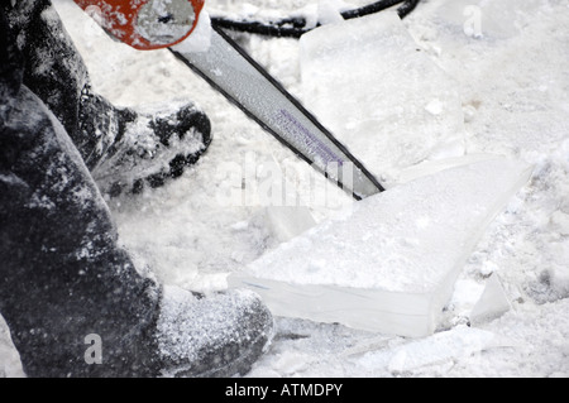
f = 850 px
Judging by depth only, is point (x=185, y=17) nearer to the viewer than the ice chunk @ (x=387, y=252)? yes
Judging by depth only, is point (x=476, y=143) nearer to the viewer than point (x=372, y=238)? no
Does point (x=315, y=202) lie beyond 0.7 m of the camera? yes
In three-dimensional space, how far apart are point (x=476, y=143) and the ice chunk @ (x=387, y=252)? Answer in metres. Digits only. 0.35
